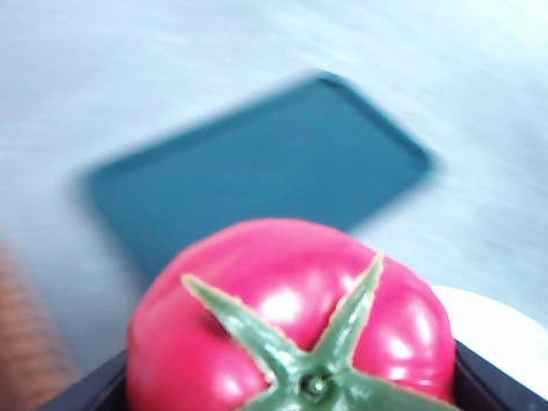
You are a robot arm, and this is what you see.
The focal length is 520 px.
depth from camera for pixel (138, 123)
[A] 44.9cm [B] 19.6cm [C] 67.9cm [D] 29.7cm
[A]
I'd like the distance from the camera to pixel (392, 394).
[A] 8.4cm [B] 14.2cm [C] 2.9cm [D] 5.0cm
[A]
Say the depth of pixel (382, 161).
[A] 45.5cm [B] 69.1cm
[A]
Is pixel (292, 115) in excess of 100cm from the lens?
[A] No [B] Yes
[A]
